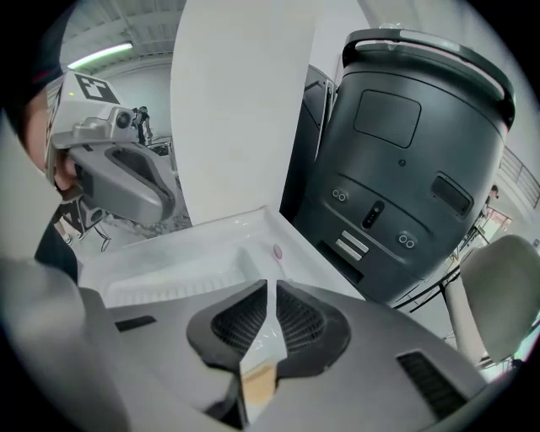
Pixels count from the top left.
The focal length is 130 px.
Prompt: delta depth the spot at x=316, y=180 vs the spot at x=299, y=107? Round it.
Response: ~21 centimeters

Prompt: Order the spot at x=304, y=211 and the spot at x=388, y=240 by distance to the camera: which is closest?
Response: the spot at x=388, y=240

Prompt: distance from camera to the spot at x=386, y=167? Round it.
Response: ~24 centimeters

Prompt: Can you tell how far the spot at x=312, y=244 is from the camera? Round it.
Response: ~50 centimeters

Prompt: Quick one: depth of the spot at x=313, y=104? Round it.
Response: ~49 centimeters

Prompt: What distance separates the spot at x=312, y=244 from the spot at x=388, y=240? Round it.
Response: ~28 centimeters

